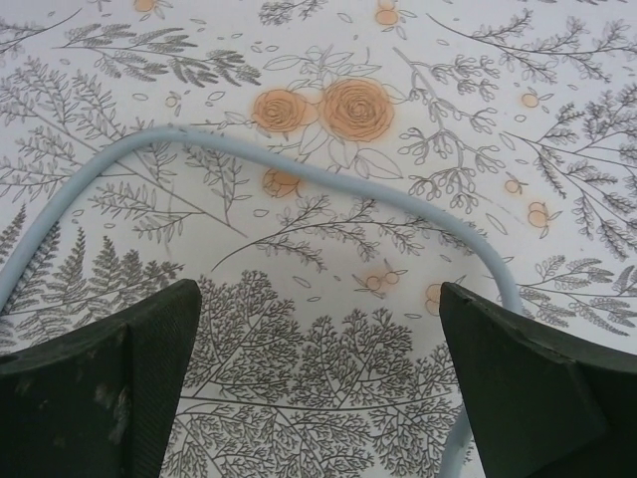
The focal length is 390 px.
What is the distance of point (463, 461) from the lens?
163 mm

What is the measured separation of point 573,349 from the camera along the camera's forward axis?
82 millimetres

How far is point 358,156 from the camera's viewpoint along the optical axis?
201 mm

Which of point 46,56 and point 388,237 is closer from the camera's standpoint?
point 388,237

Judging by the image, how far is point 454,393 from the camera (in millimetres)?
171

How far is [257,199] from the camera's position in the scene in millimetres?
192

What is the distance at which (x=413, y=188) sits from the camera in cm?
19.7

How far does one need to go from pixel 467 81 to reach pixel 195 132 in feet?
0.497

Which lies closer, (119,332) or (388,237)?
(119,332)

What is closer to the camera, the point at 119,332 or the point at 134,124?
the point at 119,332

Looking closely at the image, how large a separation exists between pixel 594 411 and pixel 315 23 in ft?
0.743

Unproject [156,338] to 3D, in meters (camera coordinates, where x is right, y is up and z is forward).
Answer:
(-0.045, -0.028, 0.111)

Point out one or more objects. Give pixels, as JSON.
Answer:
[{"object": "pale blue cable", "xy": [299, 169]}]

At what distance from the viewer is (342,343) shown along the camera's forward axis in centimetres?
17.5

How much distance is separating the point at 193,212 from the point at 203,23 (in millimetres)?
115

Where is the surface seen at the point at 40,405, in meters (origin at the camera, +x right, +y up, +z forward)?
(-0.047, -0.028, 0.066)

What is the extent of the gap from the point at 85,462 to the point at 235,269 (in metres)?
0.108

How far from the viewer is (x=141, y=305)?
0.114 metres
